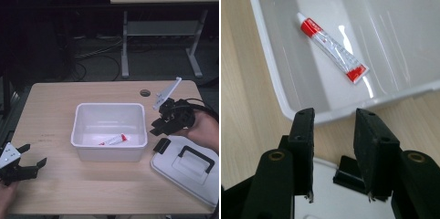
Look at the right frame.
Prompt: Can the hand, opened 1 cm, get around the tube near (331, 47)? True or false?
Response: False

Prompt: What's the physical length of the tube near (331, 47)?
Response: 14.0 cm

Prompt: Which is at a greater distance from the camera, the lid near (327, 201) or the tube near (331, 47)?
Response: The tube

